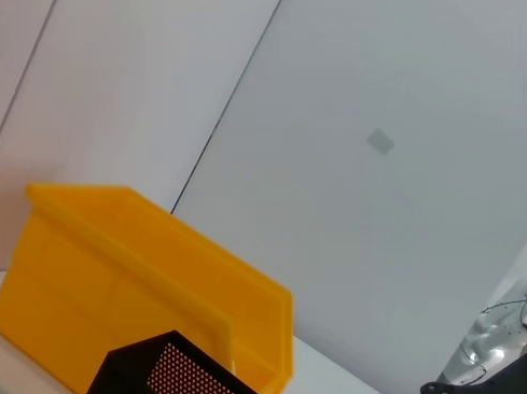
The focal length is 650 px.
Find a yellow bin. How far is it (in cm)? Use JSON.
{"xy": [108, 273], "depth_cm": 45.4}
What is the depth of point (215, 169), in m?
0.870
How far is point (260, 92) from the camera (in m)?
0.841
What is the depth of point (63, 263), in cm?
47.0
